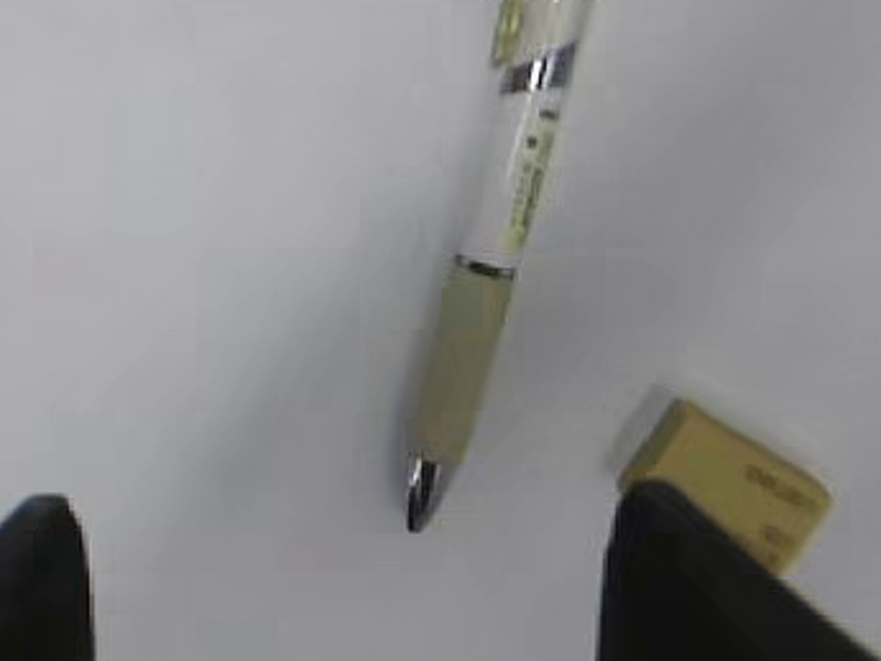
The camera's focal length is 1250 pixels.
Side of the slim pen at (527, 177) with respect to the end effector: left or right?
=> Right.
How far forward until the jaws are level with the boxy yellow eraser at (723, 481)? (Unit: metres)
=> ~0.093 metres.
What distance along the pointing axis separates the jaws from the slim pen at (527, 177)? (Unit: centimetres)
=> ~10.3 centimetres.
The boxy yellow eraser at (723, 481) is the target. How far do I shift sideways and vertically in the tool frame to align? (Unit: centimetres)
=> 6.8 centimetres to the right; 4.6 centimetres down.
